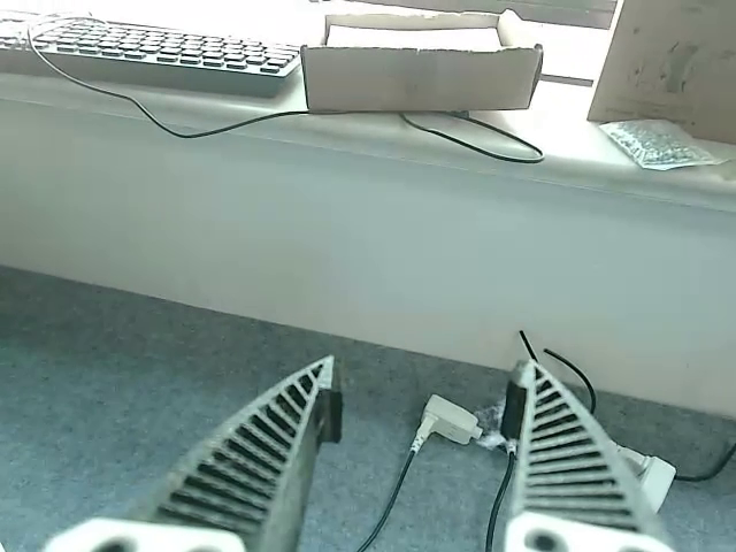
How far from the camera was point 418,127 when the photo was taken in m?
0.41

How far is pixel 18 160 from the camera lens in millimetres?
553

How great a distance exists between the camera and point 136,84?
43.6cm

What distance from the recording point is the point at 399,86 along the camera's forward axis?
40.5cm

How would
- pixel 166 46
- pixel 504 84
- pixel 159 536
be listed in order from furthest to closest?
pixel 166 46, pixel 504 84, pixel 159 536

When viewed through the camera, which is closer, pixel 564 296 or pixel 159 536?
pixel 159 536

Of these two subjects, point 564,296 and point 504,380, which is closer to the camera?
point 564,296

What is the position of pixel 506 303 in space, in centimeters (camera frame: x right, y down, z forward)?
(12.4, 2.6, 51.1)

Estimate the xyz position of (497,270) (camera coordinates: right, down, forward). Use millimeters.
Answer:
(110, -6, 491)

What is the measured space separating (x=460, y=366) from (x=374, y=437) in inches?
5.19

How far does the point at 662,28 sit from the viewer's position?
389 mm

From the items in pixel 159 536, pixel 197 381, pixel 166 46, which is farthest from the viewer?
pixel 197 381

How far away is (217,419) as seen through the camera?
19.71 inches

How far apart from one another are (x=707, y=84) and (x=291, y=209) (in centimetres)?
36.5

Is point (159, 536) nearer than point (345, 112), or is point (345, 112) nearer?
point (159, 536)

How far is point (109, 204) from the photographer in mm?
559

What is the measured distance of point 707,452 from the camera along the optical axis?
49.7 cm

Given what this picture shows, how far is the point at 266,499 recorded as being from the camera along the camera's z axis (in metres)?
0.09

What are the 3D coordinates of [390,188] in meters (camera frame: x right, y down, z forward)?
(0.009, -0.079, 0.462)

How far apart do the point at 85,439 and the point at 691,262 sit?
55.7 centimetres

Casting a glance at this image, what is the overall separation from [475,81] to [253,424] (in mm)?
364

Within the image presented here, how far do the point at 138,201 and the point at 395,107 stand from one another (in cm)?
30.2

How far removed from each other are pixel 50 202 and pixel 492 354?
51.6 cm
